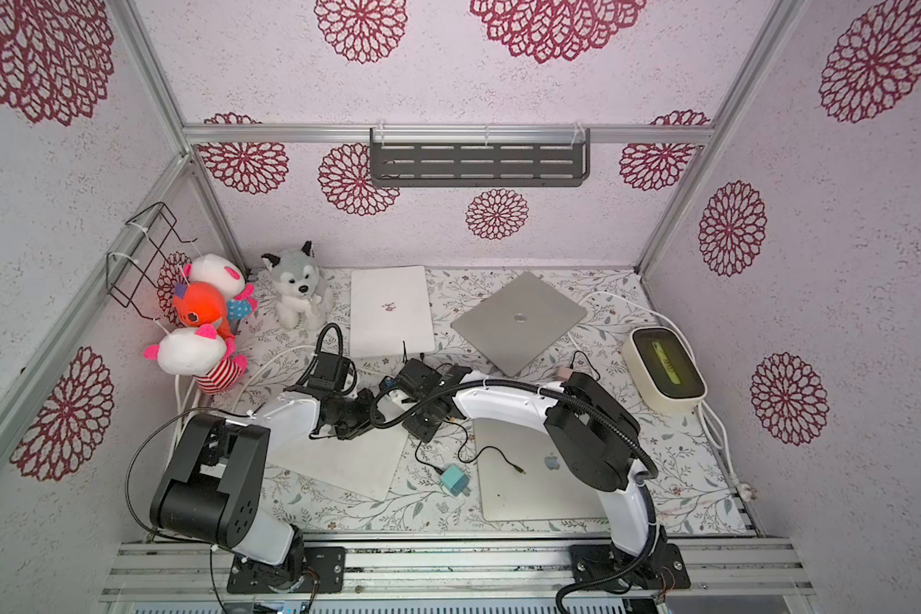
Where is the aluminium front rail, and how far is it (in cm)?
(379, 570), 76.9 cm
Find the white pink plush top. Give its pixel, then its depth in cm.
(217, 270), 95.2 cm
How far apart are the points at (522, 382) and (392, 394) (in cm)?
32.6
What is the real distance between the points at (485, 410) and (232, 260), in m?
0.904
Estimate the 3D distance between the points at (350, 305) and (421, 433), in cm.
45.0
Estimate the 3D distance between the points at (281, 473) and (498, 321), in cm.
62.6
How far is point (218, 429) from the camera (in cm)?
50.3
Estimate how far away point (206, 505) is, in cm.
44.7
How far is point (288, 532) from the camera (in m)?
0.646
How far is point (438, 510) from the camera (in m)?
0.824
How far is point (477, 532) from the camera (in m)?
0.805
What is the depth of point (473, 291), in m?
1.189
